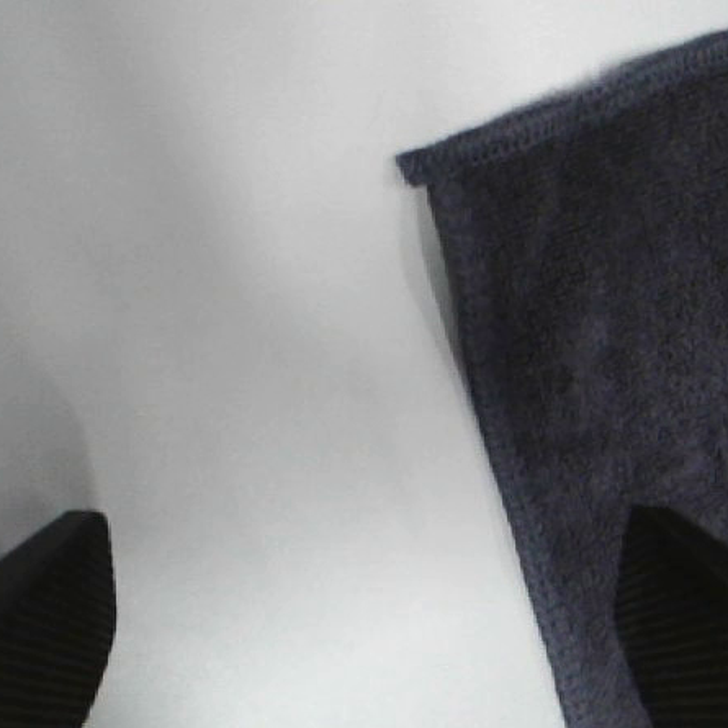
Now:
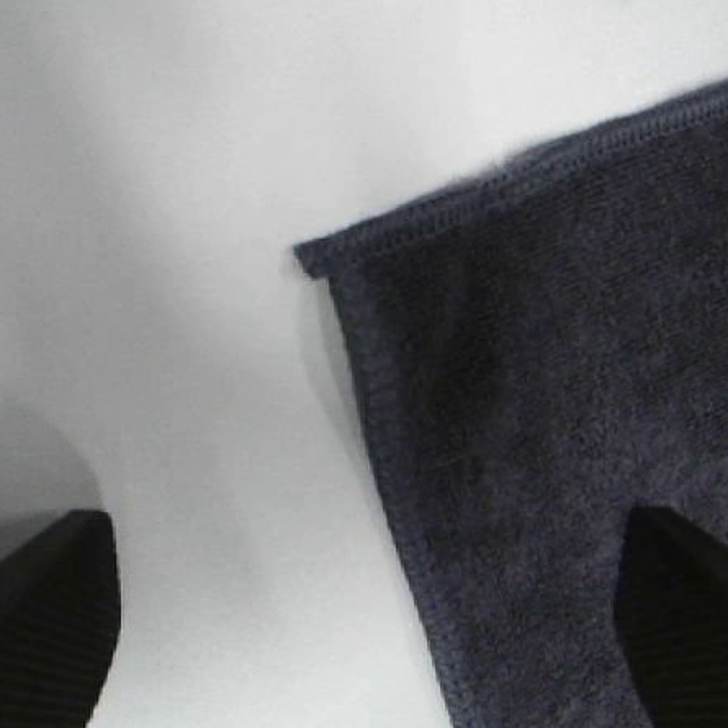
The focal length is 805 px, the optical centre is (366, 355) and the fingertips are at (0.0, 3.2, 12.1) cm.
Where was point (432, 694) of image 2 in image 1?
[518, 592]
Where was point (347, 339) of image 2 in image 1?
[444, 245]
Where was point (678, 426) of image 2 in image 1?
out of view
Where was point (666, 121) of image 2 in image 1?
out of view
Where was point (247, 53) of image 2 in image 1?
out of view
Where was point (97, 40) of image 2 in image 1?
out of view
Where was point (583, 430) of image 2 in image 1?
[672, 346]
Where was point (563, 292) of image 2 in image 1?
[655, 206]
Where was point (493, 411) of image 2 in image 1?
[583, 322]
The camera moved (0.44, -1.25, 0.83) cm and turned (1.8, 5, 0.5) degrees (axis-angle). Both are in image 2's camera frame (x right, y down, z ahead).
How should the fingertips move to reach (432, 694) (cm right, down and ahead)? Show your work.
In image 1: (518, 592)
Lens distortion: small
With the camera's turn undone = (518, 592) rotated by (-1.8, -5, -0.5) degrees = (450, 616)
Parallax in y = 616 - 694 = -78 px
Pixels from centre = 616 - 355 = 261 px
Depth = (focal length * move down - pixels from centre * move ahead) / parallax = (805 * (-1.25) - 261 * 0.83) / (-78) = (-1006.25 - 216.63) / (-78) = -1222.88 / (-78) = 15.7 cm
Right of the camera = (x - centre x) * depth / focal length = (432 - 366) * 15.7 / 805 = 1.3 cm
Down from the camera = (y - centre y) * depth / focal length = (694 - 355) * 15.7 / 805 = 6.6 cm
Offset = (right, down, depth) - fingertips = (1.3, 6.6, 15.7) - (0.0, 3.2, 12.1) = (1.3, 3.4, 3.6) cm
If I closed now, would that point be between the fingertips? no
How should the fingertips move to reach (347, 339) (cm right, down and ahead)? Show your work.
In image 1: (444, 245)
Lens distortion: small
With the camera's turn undone = (444, 245) rotated by (-1.8, -5, -0.5) degrees = (372, 271)
Parallax in y = 271 - 339 = -68 px
Pixels from centre = 271 - 355 = -84 px
Depth = (focal length * move down - pixels from centre * move ahead) / parallax = (805 * (-1.25) - (-84) * 0.83) / (-68) = (-1006.25 - (-69.72)) / (-68) = -936.53 / (-68) = 13.8 cm
Right of the camera = (x - centre x) * depth / focal length = (347 - 366) * 13.8 / 805 = -0.3 cm
Down from the camera = (y - centre y) * depth / focal length = (339 - 355) * 13.8 / 805 = -0.3 cm
Offset = (right, down, depth) - fingertips = (-0.3, -0.3, 13.8) - (0.0, 3.2, 12.1) = (-0.3, -3.5, 1.7) cm
If I closed now, would that point be between the fingertips? no
